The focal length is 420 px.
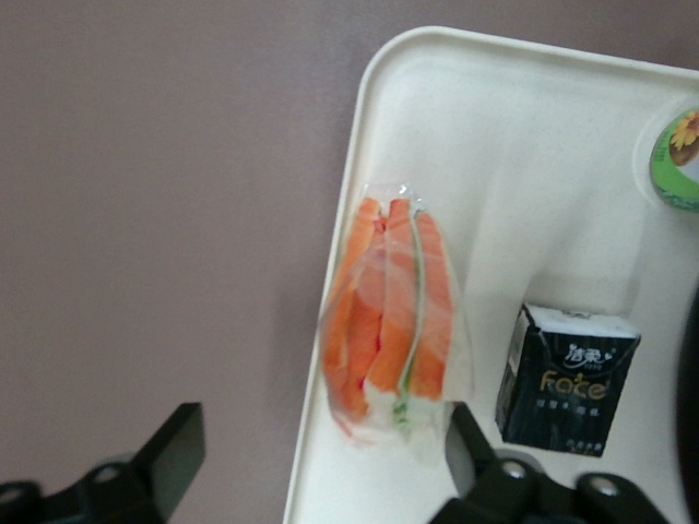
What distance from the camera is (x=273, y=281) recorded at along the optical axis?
24.4 centimetres

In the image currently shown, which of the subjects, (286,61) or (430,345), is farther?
(286,61)

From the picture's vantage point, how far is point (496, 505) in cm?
8.4

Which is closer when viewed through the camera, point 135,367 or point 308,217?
point 308,217

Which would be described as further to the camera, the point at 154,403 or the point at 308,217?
the point at 154,403

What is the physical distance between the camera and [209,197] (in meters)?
0.236

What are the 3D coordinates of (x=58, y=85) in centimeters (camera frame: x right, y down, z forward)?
(-16.4, -9.8, 23.1)

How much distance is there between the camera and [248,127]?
8.85 inches

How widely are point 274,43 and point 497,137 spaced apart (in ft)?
0.402

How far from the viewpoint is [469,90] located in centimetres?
20.6

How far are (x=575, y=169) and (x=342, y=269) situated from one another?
0.422ft

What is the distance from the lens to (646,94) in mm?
197

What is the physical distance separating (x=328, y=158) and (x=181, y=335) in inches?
5.56

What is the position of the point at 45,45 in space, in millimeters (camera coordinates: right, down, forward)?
(-168, -118, 226)

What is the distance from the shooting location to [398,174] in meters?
0.219

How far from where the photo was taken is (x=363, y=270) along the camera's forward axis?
16.6 centimetres

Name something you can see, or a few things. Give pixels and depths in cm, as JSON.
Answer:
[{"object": "green-lidded cup", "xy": [679, 159], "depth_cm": 18.5}]

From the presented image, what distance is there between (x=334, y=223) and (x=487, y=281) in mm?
89
